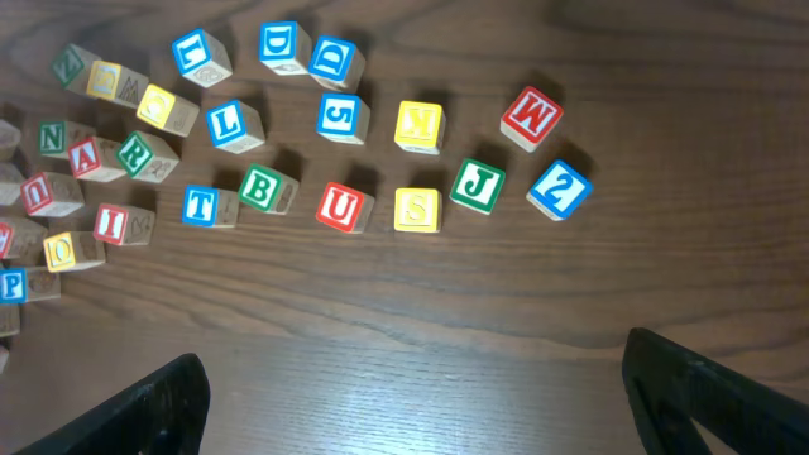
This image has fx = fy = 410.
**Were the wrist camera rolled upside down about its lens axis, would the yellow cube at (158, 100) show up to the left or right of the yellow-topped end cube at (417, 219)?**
Right

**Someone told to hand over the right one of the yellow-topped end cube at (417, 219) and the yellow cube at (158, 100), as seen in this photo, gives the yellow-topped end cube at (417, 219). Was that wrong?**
No

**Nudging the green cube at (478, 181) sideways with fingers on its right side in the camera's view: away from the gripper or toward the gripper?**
Toward the gripper

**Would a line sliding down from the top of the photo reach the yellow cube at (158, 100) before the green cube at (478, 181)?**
Yes

